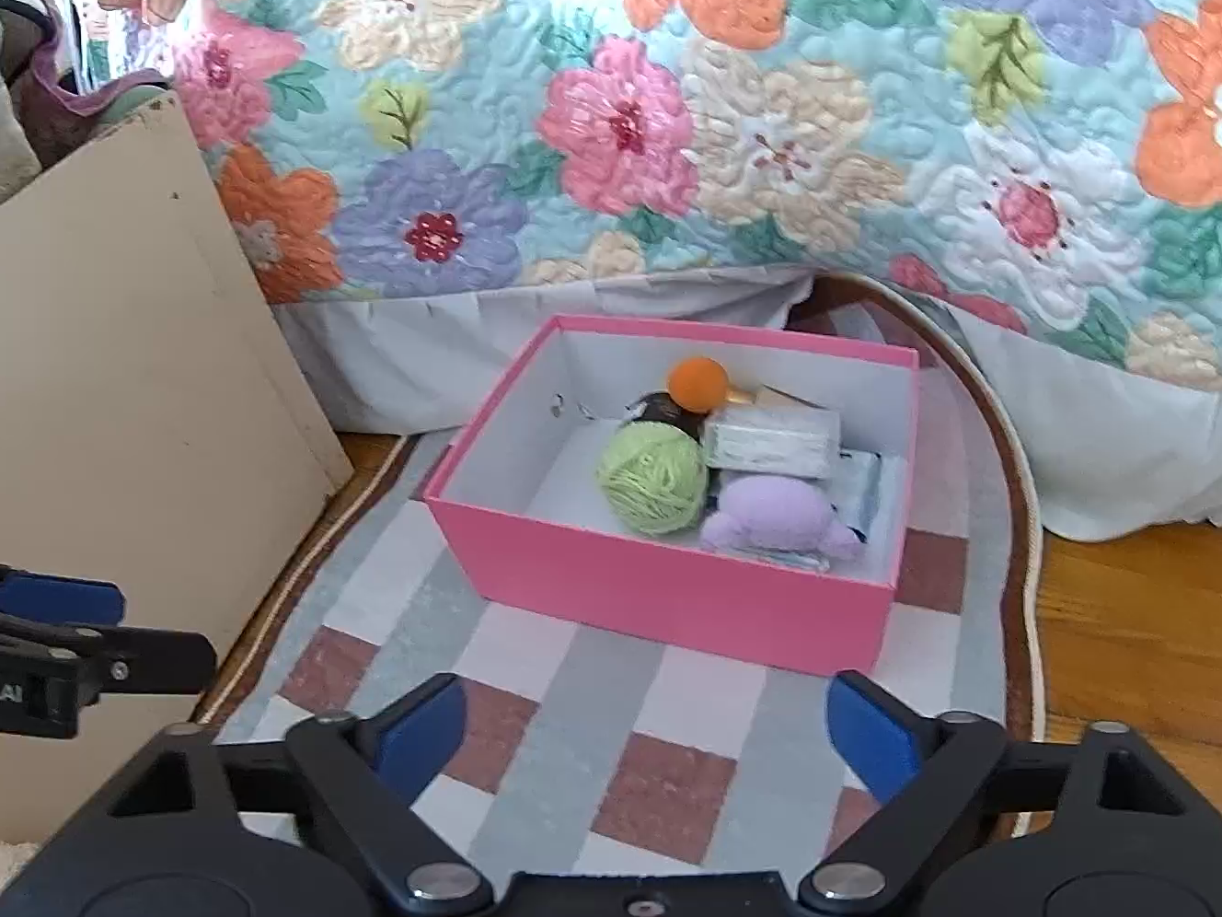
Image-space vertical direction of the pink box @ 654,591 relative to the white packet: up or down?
Down.

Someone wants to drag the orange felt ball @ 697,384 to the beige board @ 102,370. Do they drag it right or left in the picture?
Left.

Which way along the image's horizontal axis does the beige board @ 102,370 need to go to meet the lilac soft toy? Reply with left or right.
Right.

